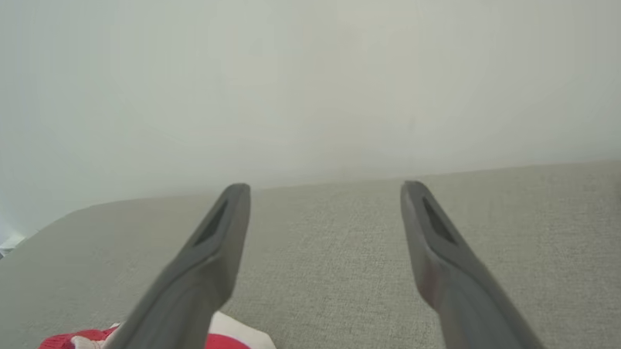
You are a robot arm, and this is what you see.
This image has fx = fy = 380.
1. Which is closer: the spot at [279, 330], the spot at [196, 285]?
The spot at [196, 285]
2. is the spot at [500, 256] behind the spot at [5, 208] depth-wise
No
3. Kindly provide the distance between the spot at [225, 222] and the spot at [0, 289].
0.515 metres
4. How far off is the spot at [371, 54] from whoever took this picture?
0.491 metres
5. which one closer to camera, the spot at [0, 289] or the spot at [225, 222]?
The spot at [225, 222]
6. How far apart, point to point, are the spot at [5, 208] and the spot at [371, 54]?
1.063 metres
